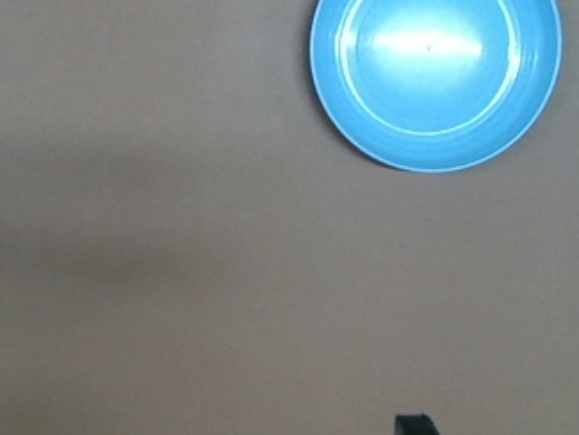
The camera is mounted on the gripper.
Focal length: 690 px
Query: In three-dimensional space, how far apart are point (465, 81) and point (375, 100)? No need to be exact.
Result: 8cm
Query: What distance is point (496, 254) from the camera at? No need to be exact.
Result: 60cm
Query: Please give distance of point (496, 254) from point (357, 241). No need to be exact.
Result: 12cm
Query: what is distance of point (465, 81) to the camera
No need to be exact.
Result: 56cm
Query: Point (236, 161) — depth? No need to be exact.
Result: 57cm
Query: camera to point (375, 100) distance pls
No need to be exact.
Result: 56cm
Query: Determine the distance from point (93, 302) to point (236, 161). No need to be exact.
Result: 17cm
